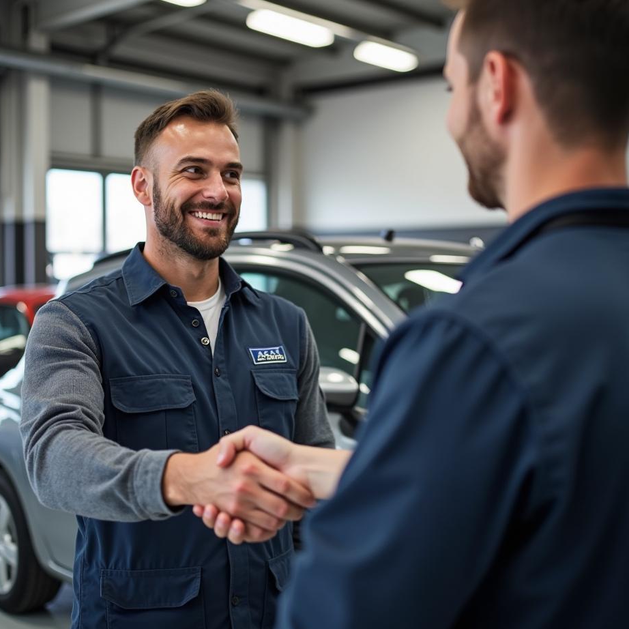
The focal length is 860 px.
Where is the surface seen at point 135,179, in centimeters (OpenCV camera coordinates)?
(-45, -34, 217)

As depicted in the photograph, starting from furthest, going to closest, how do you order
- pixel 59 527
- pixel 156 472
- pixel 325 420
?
1. pixel 59 527
2. pixel 325 420
3. pixel 156 472

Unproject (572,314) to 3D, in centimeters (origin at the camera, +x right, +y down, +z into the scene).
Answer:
(24, 0, 80)

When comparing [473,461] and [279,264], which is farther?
[279,264]

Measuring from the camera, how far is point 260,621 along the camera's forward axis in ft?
6.03

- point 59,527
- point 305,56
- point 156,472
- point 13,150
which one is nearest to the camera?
point 156,472

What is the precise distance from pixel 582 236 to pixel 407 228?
13380 millimetres

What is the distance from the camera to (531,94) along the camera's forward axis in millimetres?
900

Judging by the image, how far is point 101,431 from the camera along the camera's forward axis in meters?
1.74

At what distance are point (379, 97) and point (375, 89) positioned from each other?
16 cm

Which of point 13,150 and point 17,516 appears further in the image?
point 13,150

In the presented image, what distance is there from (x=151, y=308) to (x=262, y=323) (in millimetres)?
286

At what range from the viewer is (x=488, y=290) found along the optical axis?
32.7 inches

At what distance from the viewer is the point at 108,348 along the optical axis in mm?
1811

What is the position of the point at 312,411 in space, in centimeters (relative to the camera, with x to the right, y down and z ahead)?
(0, 24, 213)

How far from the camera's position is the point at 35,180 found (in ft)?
37.5

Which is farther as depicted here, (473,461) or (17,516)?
(17,516)

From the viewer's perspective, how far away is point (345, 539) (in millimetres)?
813

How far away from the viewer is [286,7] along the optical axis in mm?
11512

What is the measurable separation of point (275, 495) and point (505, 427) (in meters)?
0.75

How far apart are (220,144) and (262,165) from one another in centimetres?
1360

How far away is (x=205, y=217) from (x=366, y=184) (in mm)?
12817

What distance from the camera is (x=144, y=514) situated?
1492mm
